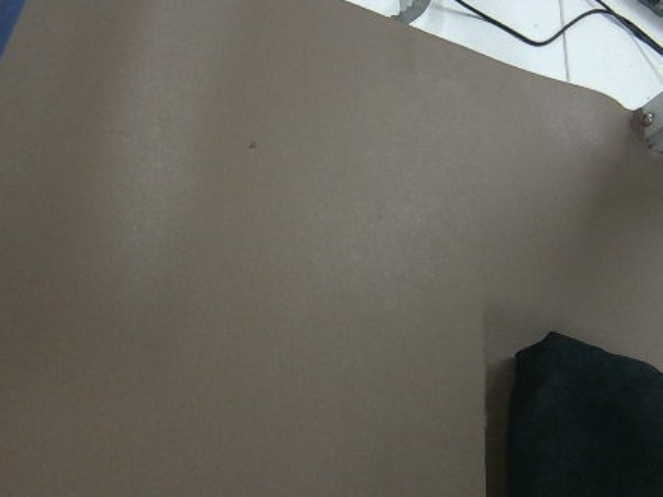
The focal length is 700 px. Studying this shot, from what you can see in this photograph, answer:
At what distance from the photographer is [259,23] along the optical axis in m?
0.367

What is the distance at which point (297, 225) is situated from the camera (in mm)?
327

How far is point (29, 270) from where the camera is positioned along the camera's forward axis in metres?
0.273

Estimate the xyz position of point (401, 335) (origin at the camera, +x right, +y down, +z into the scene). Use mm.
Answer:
(32, 40, 324)

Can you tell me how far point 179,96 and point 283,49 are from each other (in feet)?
0.222

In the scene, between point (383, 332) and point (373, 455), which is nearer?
point (373, 455)

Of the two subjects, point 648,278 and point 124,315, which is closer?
point 124,315

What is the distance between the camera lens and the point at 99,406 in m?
0.263

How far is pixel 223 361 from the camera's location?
288 millimetres

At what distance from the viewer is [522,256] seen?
372 mm

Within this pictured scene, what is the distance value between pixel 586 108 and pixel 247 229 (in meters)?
0.248

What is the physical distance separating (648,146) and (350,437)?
285mm

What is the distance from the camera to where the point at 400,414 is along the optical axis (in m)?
0.308

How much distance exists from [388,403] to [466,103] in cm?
18.6

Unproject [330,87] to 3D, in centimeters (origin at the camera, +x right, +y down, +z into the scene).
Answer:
(0.0, -8.5, 36.9)

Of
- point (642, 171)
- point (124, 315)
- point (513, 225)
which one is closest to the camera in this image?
point (124, 315)

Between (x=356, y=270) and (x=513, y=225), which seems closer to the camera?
(x=356, y=270)

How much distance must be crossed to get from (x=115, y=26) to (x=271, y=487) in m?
0.219

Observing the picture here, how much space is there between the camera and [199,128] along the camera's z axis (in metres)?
0.327

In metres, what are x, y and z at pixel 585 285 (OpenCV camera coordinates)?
(0.137, 0.020, 0.381)

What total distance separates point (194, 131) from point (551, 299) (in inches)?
7.90

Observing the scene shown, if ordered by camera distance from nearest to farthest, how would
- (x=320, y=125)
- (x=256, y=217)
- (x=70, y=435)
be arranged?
1. (x=70, y=435)
2. (x=256, y=217)
3. (x=320, y=125)

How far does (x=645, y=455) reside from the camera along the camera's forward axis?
336 mm
